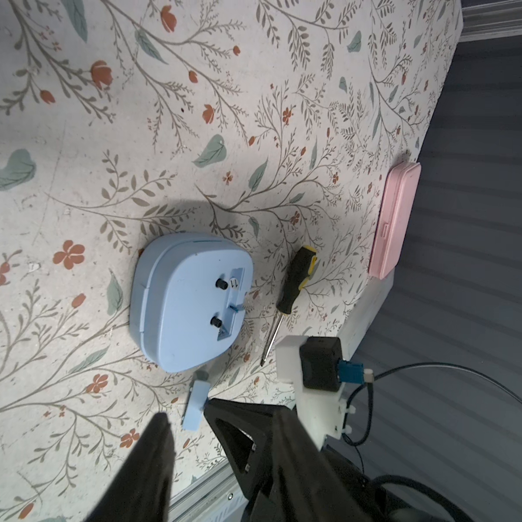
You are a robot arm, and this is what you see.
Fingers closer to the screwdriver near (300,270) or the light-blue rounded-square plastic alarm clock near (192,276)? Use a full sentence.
The hand is nearer to either the light-blue rounded-square plastic alarm clock near (192,276) or the screwdriver near (300,270), and that one is the light-blue rounded-square plastic alarm clock.
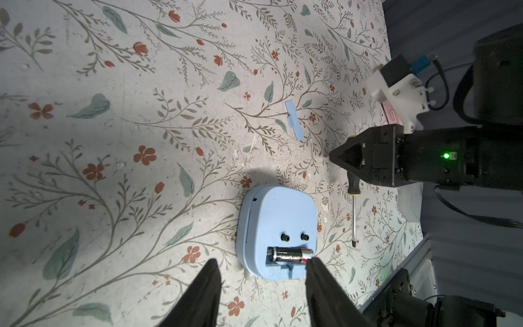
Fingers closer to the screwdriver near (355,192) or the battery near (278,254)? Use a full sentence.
The hand is nearer to either the battery near (278,254) or the screwdriver near (355,192), and that one is the battery.
